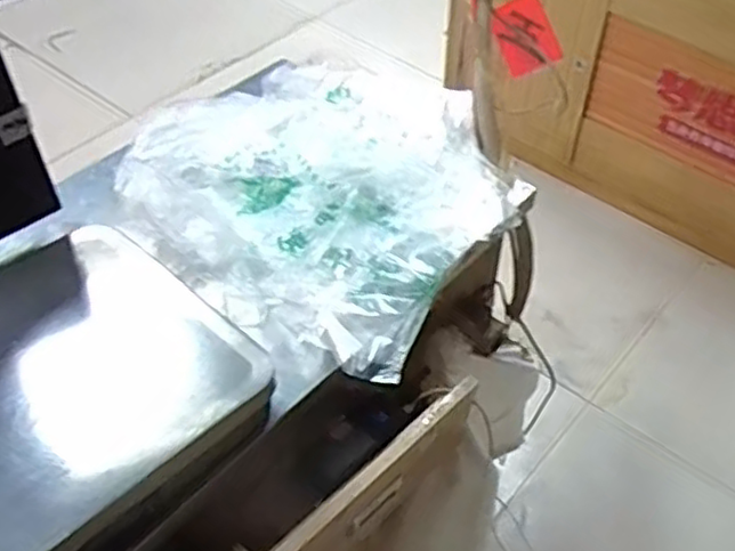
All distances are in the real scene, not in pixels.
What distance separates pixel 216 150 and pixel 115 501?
50.5 centimetres

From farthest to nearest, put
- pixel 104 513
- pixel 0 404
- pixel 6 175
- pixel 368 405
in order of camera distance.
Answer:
1. pixel 368 405
2. pixel 6 175
3. pixel 0 404
4. pixel 104 513

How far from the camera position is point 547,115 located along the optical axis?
2.280m

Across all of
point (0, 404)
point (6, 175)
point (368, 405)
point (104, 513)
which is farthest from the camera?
point (368, 405)

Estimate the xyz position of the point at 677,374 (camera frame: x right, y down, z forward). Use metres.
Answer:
(0.783, 0.251, 1.878)

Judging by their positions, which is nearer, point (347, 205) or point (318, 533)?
point (318, 533)

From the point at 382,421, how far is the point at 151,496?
0.335 meters

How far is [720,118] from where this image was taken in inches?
75.66

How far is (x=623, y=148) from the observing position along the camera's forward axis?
2.207 m

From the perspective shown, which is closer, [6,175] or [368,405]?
[6,175]

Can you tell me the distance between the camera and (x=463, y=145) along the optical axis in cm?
105.0

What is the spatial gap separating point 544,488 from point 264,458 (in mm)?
990

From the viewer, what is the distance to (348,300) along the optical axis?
34.29 inches

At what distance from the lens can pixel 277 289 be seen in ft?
2.663

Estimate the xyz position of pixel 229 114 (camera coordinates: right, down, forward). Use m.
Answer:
(-0.182, -0.215, 1.094)

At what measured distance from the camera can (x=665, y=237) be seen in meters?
2.200

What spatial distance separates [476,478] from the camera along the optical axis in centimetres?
102.6

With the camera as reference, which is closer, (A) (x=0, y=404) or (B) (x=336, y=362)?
(A) (x=0, y=404)

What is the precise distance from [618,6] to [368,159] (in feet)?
4.125

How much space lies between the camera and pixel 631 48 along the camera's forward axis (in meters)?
2.009

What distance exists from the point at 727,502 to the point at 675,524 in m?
0.151

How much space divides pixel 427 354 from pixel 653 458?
0.957 m

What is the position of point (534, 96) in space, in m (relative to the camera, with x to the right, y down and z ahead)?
(0.492, -0.515, 2.263)
